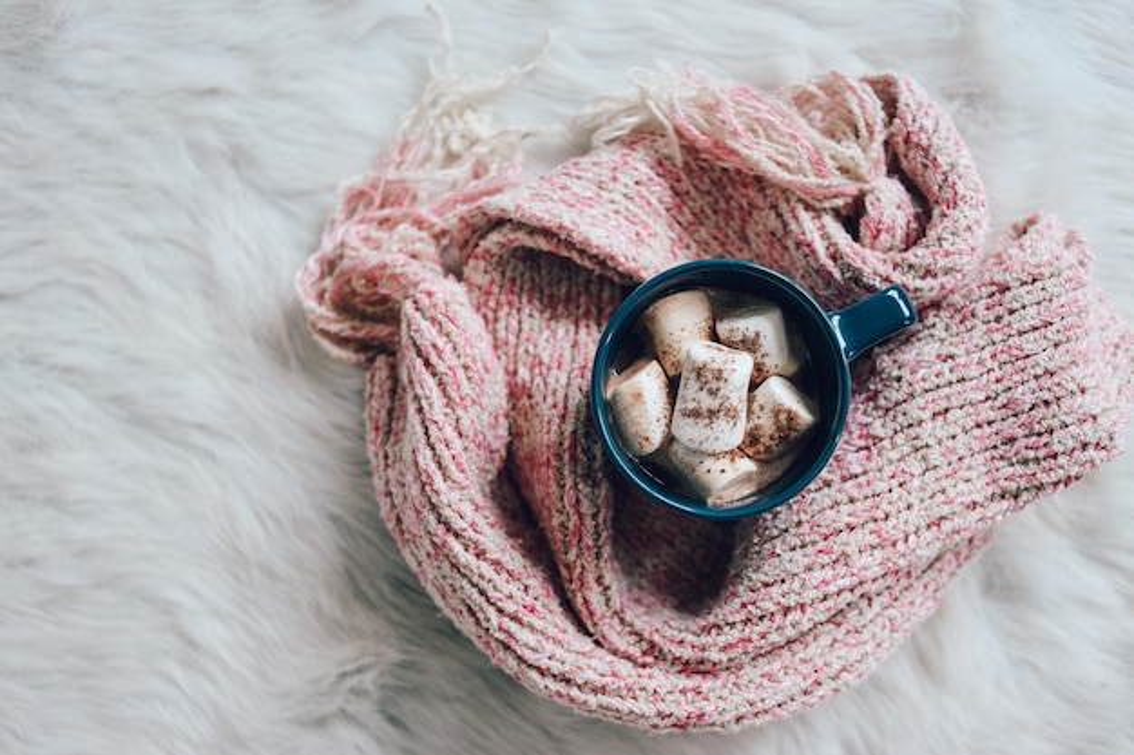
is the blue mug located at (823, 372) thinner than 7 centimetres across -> No.
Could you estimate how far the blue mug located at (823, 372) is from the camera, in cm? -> 53.6 centimetres.
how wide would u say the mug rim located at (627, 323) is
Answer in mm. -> 90 millimetres.
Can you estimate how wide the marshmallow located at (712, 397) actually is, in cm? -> 2.3 centimetres.
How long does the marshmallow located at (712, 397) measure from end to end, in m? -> 0.036 metres.
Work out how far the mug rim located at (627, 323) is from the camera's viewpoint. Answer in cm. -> 53.3 centimetres.
